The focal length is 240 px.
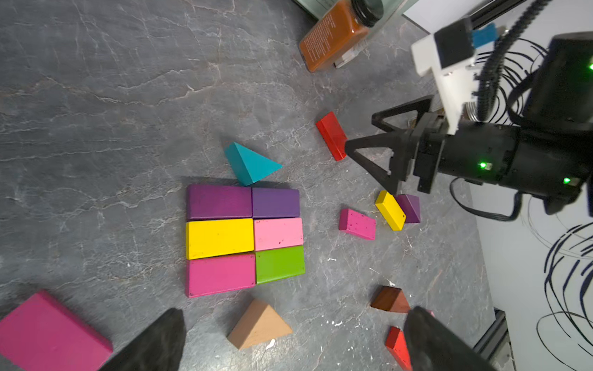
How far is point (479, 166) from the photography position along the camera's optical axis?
0.776 ft

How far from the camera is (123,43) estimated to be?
0.205 m

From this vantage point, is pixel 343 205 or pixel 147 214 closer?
pixel 147 214

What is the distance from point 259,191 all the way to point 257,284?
86 millimetres

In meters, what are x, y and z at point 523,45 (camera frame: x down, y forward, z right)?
(-0.326, 0.594, 0.565)

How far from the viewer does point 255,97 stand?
0.278 metres

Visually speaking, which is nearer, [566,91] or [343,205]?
[566,91]

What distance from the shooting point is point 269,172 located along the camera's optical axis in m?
0.239

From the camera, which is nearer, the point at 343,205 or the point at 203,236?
the point at 203,236

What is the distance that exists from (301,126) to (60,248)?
257mm

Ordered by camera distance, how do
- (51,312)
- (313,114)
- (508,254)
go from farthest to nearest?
1. (508,254)
2. (313,114)
3. (51,312)

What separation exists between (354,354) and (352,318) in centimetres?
4.0

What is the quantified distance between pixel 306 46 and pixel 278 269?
271 mm

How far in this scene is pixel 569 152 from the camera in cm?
20.4

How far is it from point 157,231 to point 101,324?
6.9 cm

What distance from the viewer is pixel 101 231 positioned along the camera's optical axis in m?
0.178

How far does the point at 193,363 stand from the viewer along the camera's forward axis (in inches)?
7.89

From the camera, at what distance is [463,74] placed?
23.5cm

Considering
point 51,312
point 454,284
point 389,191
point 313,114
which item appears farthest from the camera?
point 454,284

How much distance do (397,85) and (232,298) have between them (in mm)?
478

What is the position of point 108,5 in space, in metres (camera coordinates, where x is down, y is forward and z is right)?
(-0.147, 0.202, -0.164)

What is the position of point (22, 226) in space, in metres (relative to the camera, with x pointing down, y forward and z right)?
(0.025, 0.154, -0.182)

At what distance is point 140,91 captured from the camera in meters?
0.207
